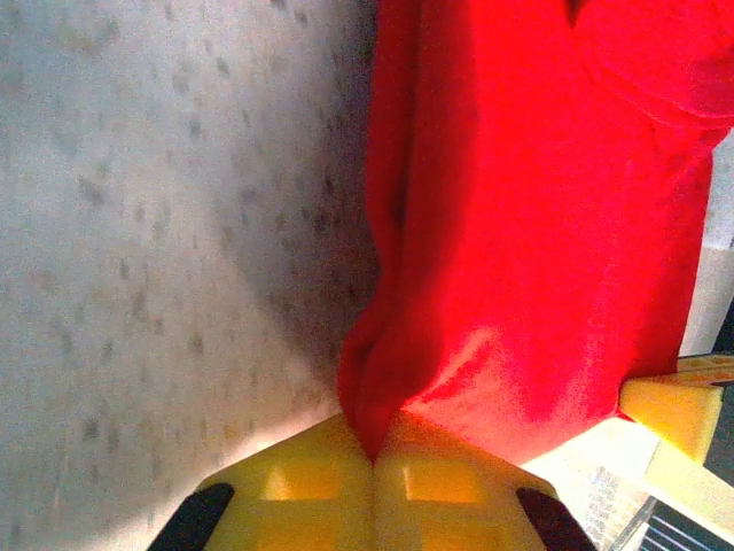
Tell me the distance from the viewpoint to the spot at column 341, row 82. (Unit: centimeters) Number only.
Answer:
8
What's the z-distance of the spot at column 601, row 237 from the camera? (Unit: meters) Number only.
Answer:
0.16
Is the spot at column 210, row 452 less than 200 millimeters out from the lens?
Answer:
Yes.
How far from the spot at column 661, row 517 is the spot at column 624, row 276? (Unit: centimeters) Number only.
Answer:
69
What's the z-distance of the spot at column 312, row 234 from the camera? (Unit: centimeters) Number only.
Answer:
9
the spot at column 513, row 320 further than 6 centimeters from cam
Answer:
Yes.
